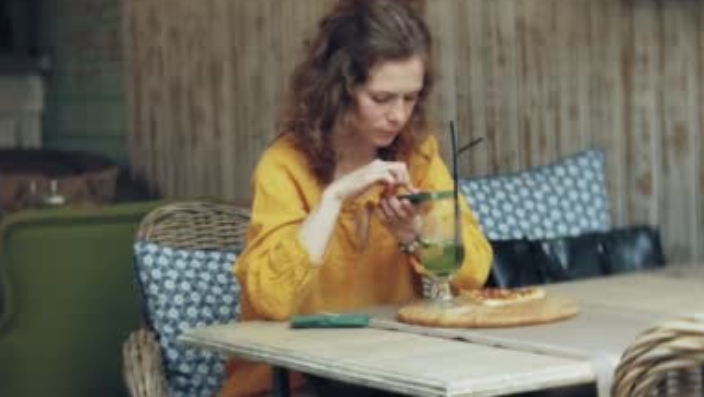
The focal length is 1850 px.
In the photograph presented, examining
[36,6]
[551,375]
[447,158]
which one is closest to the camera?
[551,375]

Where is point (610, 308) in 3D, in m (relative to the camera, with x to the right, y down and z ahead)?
(0.49, 0.21, 3.54)

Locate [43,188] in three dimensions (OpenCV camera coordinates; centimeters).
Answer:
(-103, -3, 615)

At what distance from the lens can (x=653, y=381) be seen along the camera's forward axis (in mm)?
2176

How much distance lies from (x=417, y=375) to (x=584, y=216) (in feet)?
5.69

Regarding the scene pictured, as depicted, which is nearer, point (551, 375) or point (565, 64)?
point (551, 375)

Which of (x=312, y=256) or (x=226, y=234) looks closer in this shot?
(x=312, y=256)

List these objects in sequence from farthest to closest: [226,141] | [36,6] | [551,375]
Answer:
[36,6]
[226,141]
[551,375]

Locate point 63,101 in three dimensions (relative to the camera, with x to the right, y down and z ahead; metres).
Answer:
(-1.19, -0.40, 7.64)

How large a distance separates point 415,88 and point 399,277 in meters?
0.41

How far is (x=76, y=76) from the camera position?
750 centimetres

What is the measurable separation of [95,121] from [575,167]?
318 cm

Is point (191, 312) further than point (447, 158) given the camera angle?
No

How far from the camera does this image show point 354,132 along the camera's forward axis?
3842 mm

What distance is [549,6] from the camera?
4.82m

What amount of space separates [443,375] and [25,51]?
5.28 meters

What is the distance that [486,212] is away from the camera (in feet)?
14.6

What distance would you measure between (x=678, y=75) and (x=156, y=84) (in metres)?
2.76

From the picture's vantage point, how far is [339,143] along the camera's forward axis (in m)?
3.86

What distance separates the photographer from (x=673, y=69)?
4493 mm

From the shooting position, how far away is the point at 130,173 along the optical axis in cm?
699

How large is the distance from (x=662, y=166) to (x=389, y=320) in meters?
1.30

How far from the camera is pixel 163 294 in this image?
160 inches
